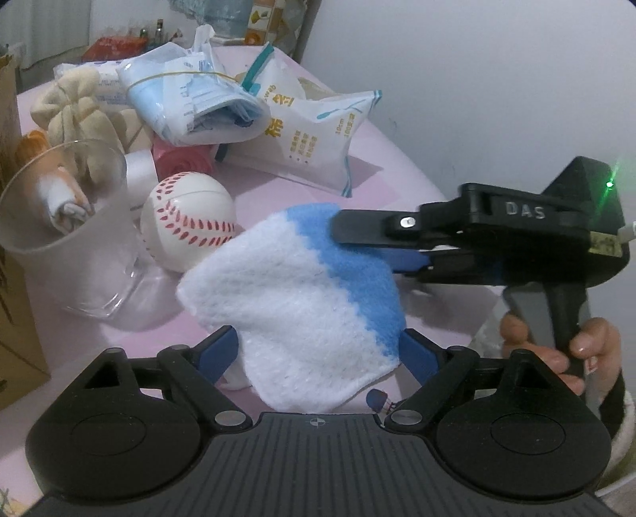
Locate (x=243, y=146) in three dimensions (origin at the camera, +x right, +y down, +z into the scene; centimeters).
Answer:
(-6.3, -9.6, 23.2)

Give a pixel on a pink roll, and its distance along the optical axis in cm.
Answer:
(179, 158), 18.5 cm

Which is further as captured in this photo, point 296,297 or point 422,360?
point 296,297

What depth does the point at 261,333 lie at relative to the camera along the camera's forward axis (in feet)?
0.477

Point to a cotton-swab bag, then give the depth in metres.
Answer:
[313,135], 0.221 metres

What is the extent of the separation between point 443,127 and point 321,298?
0.769 m

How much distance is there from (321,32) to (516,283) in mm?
1074

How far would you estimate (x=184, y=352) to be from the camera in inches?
3.70

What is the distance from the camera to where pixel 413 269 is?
0.675 feet

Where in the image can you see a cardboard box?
(12, 278)

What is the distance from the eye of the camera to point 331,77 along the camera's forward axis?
2.968 feet

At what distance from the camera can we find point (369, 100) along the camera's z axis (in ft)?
0.731

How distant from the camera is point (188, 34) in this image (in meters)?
1.381

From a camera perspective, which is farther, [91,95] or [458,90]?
[458,90]

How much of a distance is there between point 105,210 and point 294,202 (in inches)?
6.29

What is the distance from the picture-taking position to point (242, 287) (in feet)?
0.464

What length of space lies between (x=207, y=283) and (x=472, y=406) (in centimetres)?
12.3

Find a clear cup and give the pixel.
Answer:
(67, 235)

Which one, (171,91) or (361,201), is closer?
(171,91)

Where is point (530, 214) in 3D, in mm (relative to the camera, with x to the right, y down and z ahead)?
(86, -19, 98)

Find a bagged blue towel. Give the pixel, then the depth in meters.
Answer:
[198,103], 0.156 meters

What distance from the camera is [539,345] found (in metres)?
0.134

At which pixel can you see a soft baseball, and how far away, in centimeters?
(186, 222), 13.4 centimeters
